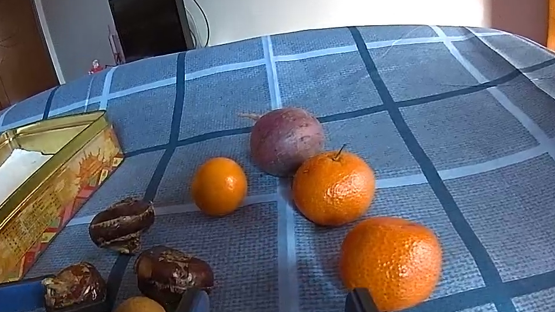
<question>If the orange at (389, 255) were pushed directly away from the centre of the photo, which way would it move in the image, left or right?</question>
<answer>right</answer>
<question>If a cord tied at the lens exactly reached the orange at (389, 255), would it be too short for the tangerine at (219, 182)?</question>
<answer>yes</answer>
<question>Should I advise someone starting from the purple fruit at (288, 136) to search to the left in the image for the orange at (389, 255)?</question>
<answer>no</answer>
<question>If the purple fruit at (288, 136) and the orange at (389, 255) swapped places, would the purple fruit at (288, 136) look bigger to the camera afterward?</question>
<answer>yes</answer>
<question>Would the gold tin tray at (83, 147) have to move leftward in the picture to reach its centre?</question>
<answer>no</answer>
<question>Sliding a ruler held flat across the picture from its top edge downward, which of the tangerine at (219, 182) or the orange at (389, 255) does the ruler reach first?</question>
<answer>the tangerine</answer>
